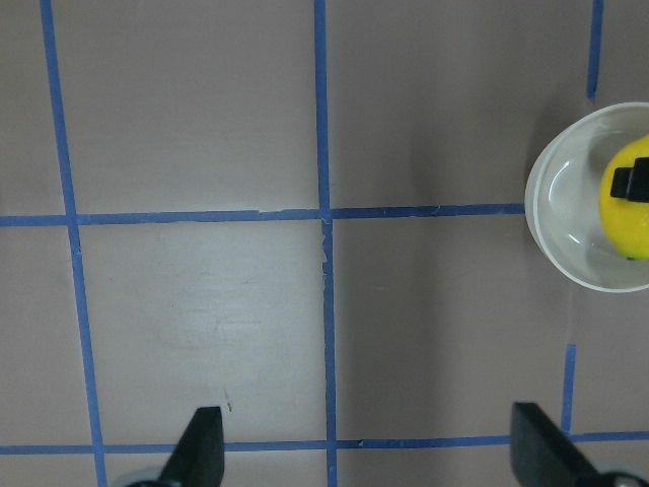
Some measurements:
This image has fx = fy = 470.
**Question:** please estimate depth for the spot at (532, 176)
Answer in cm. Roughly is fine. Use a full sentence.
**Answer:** Relative to the camera, the spot at (532, 176) sits at a depth of 39 centimeters.

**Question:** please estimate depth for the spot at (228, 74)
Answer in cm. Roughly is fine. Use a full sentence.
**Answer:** Relative to the camera, the spot at (228, 74) sits at a depth of 42 centimeters.

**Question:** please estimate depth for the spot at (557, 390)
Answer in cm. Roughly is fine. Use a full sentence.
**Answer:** Relative to the camera, the spot at (557, 390) sits at a depth of 47 centimeters.

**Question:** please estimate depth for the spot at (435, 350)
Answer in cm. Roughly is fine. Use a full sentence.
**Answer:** Relative to the camera, the spot at (435, 350) sits at a depth of 47 centimeters.

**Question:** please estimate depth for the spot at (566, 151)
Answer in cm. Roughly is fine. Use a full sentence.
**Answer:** Relative to the camera, the spot at (566, 151) sits at a depth of 42 centimeters.

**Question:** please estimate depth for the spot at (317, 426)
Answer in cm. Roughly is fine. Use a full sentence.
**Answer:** Relative to the camera, the spot at (317, 426) sits at a depth of 48 centimeters.

